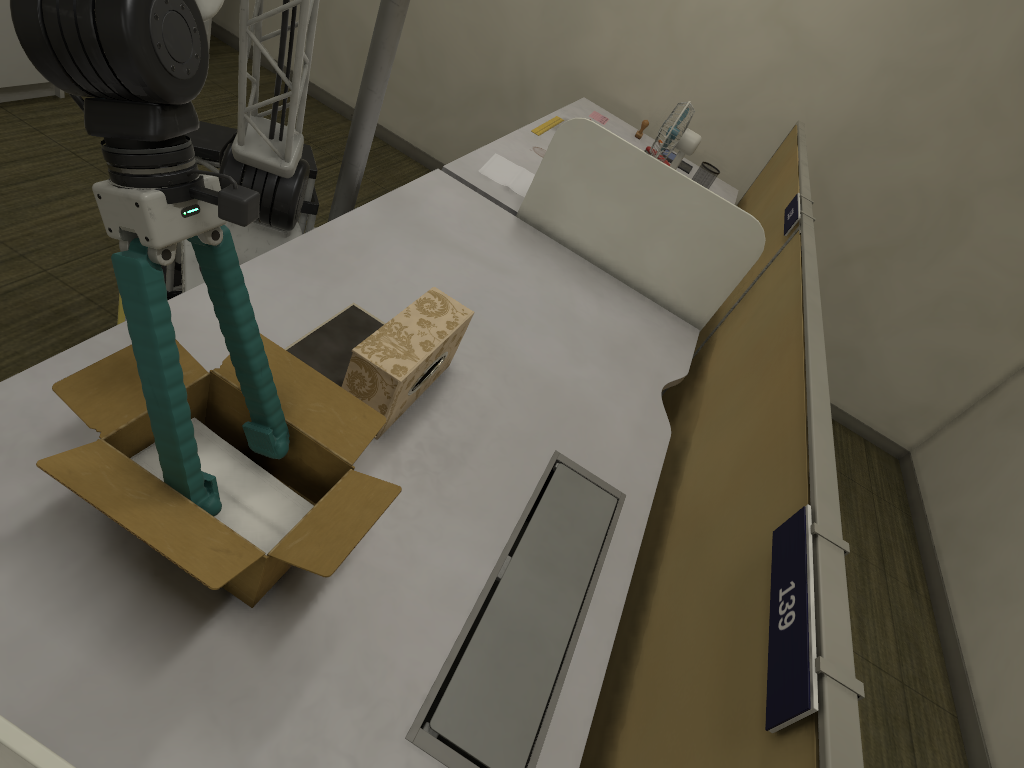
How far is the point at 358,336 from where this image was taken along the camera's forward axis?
101.4cm

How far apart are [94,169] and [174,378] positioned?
2.20 meters

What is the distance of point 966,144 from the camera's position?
94.26 inches

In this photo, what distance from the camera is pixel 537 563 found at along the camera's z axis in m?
0.84

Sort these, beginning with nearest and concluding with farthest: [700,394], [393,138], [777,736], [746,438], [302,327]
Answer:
[777,736], [746,438], [302,327], [700,394], [393,138]

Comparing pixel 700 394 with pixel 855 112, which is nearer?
pixel 700 394

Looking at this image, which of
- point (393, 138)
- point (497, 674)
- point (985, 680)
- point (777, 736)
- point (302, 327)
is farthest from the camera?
point (393, 138)

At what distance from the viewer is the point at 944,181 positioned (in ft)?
8.14

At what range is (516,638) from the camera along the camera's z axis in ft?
2.46

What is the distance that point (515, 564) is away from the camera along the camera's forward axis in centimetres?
82.4

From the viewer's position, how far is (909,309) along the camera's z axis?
9.108 feet

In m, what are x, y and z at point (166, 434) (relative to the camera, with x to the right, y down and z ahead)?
(-0.322, 0.047, 0.561)

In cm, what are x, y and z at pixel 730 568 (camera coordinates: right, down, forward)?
(25.3, 21.3, 69.6)

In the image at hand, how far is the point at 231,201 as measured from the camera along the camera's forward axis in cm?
46.8

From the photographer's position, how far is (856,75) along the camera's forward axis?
2.41 m

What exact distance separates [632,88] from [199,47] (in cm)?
264.4

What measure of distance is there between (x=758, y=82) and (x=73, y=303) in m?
2.66

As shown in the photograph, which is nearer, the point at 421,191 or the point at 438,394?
the point at 438,394

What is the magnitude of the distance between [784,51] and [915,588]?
7.378ft

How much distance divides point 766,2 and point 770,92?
0.33 m

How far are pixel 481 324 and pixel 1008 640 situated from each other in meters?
2.17

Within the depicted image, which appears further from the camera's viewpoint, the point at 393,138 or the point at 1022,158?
the point at 393,138

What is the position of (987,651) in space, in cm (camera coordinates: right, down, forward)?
(164.4, 92.5, 207.9)
